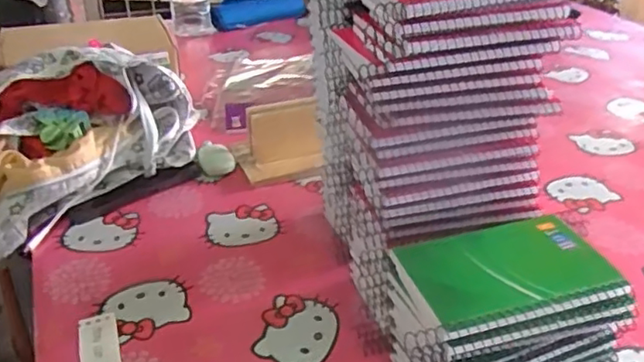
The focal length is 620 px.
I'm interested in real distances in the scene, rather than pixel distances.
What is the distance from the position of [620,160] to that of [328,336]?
19.49 inches

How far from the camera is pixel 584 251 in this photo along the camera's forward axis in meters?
0.423

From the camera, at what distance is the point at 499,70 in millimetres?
446

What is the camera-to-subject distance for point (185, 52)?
46.97 inches

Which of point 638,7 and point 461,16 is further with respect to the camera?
point 638,7

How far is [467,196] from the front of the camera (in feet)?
1.583

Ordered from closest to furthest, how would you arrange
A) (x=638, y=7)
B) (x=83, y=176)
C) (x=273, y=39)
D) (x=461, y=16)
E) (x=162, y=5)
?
(x=461, y=16)
(x=83, y=176)
(x=273, y=39)
(x=162, y=5)
(x=638, y=7)

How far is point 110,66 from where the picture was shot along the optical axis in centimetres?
71.9

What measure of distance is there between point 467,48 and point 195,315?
1.100 feet

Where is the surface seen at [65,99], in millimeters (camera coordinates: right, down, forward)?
(-309, -98, 740)

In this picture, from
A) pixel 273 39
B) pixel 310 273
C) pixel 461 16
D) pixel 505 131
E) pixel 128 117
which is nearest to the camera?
pixel 461 16

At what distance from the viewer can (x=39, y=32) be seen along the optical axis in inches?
41.06

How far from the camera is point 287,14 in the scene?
4.317 feet

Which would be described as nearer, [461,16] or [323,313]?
[461,16]

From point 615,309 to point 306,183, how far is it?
1.403 feet

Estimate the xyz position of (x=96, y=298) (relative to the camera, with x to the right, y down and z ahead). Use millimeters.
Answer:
(-212, 110, 584)

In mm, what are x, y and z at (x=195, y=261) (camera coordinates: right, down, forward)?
(-129, 82, 634)

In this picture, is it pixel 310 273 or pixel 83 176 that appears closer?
pixel 310 273

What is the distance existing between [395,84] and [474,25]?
0.218ft

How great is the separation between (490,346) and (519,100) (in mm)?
184

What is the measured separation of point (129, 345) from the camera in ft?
1.755

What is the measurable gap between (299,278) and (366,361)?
12.0 cm

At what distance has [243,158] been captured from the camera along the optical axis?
79.1 cm
